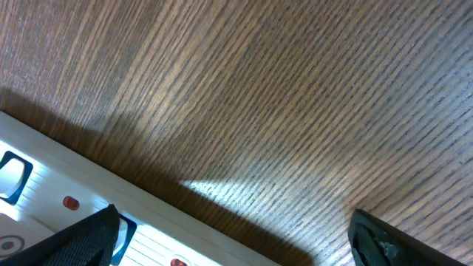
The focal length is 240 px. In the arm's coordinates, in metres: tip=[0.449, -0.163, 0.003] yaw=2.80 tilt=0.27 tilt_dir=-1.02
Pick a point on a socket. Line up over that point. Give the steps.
Socket: at (81, 199)
Going straight down, the gripper lands at: (240, 203)
Offset right in the picture ≈ -0.070 m
Offset up in the picture ≈ 0.001 m
Picture right, in the arm's axes = (cos(yaw), sin(yaw)) = (cos(2.80), sin(2.80)) = (-0.942, 0.335)
Picture up, in the arm's axes = (-sin(yaw), cos(yaw)) = (-0.335, -0.942)
Move = offset right × picture right + offset up × picture up = -0.070 × (-0.942, 0.335) + 0.001 × (-0.335, -0.942) = (0.066, -0.024) m
Target = tip + move = (0.449, -0.163) + (0.066, -0.024) = (0.515, -0.187) m
Length of the move = √(0.066² + (-0.024)²) = 0.070 m
Lined up already (within 0.02 m)? 0.070 ≥ 0.02, so no
